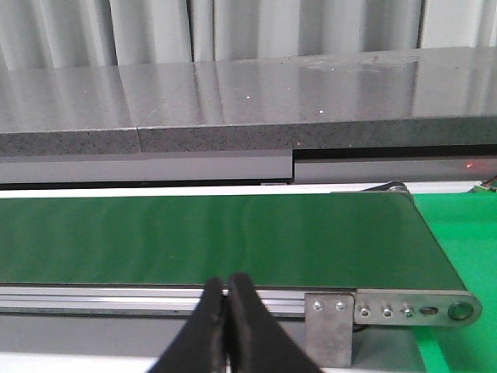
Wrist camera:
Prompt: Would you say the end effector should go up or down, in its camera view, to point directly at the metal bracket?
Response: down

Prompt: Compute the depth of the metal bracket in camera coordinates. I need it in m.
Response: 0.287

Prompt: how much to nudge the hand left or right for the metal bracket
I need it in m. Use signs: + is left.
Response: -0.071

